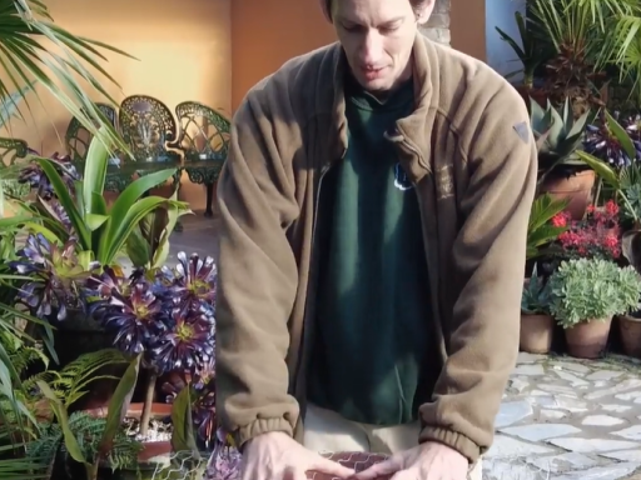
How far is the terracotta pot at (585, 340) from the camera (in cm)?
518.4
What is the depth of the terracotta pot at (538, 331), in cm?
528.9
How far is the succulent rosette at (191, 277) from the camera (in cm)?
288.5
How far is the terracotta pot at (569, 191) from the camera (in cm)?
580.1
